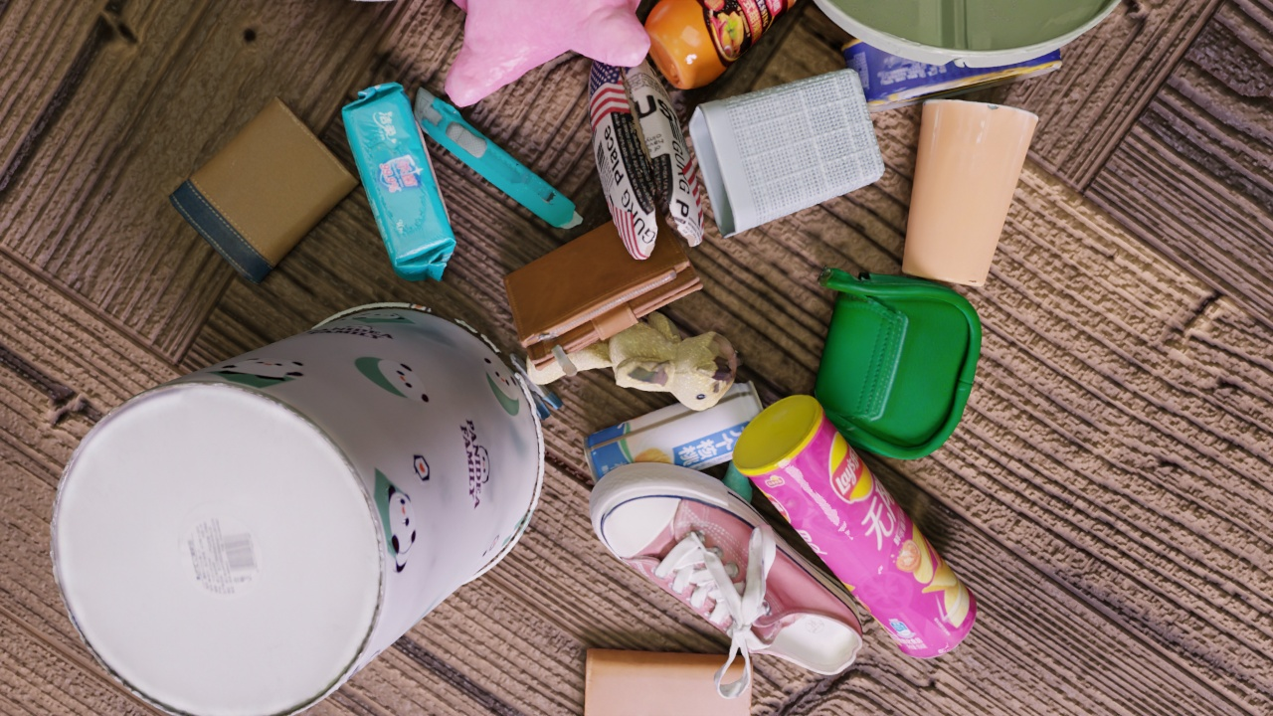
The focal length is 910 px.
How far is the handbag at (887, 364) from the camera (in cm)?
66.7
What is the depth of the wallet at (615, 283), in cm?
65.0
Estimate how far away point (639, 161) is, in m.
0.60
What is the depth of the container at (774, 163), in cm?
64.6
